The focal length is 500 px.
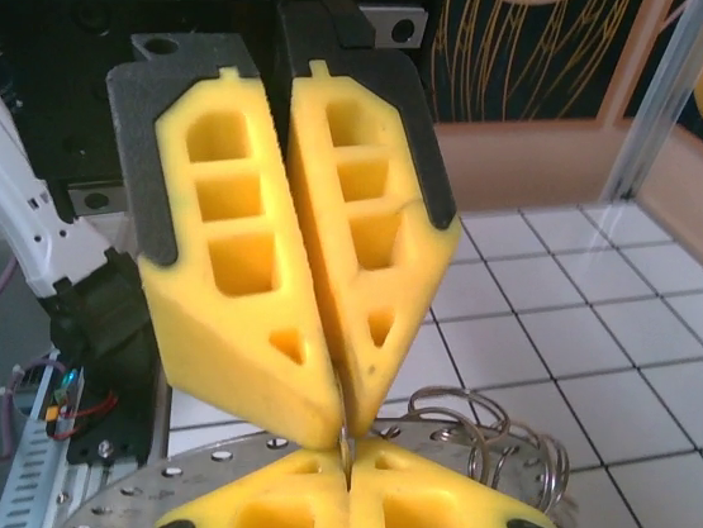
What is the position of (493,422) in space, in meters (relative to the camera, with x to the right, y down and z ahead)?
(0.141, 0.157, 0.494)

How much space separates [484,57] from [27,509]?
731 mm

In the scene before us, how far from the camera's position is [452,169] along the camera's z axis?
31.36 inches

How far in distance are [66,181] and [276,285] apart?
0.076 m

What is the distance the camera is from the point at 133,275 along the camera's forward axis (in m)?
0.431

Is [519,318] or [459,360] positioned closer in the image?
[459,360]

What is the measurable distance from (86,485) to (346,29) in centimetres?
45.6

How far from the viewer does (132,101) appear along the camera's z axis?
8.3 centimetres

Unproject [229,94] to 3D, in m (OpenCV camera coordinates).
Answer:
(-0.021, -0.030, 0.088)

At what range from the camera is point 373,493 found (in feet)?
0.225

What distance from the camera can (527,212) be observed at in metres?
0.781

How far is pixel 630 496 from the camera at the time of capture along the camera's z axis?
441 millimetres

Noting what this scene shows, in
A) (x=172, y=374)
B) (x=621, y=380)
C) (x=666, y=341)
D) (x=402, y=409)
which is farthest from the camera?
(x=666, y=341)

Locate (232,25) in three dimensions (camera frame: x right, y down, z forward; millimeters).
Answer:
(-25, -49, 105)

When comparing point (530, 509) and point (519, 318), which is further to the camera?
point (519, 318)

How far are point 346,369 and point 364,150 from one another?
0.039 m

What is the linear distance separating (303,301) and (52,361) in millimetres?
541

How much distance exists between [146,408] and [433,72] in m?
0.555

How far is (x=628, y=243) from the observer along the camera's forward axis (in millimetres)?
731

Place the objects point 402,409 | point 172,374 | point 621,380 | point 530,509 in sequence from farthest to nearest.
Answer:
1. point 621,380
2. point 402,409
3. point 172,374
4. point 530,509

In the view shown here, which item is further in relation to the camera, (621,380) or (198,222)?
(621,380)

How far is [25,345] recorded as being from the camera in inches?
21.00

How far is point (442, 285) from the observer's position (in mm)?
644
